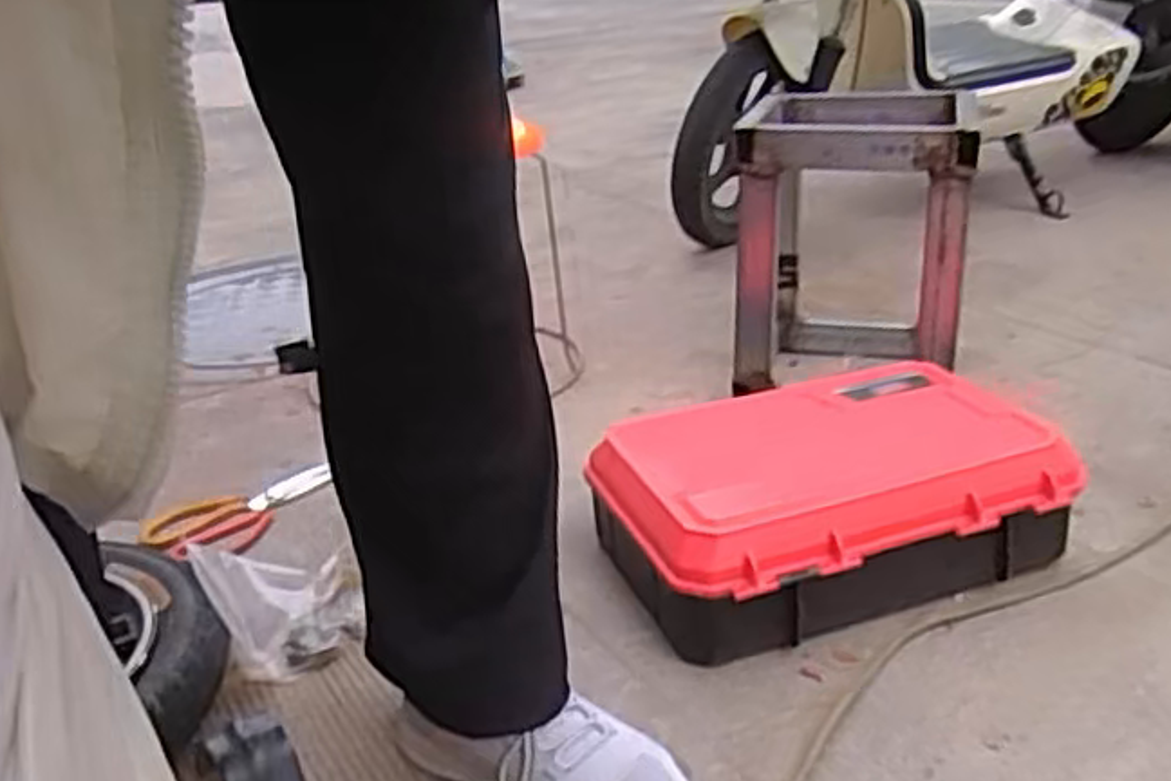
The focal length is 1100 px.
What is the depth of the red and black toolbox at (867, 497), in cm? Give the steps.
Endpoints: (605, 553), (1078, 449)
True size ≈ 41.4 cm
Size in pixels = √((1078 - 605)² + (553 - 449)²) = 484 px
Depth = focal length × true size / size in pixels = 1100 × 41.4 / 484 = 94.1 cm
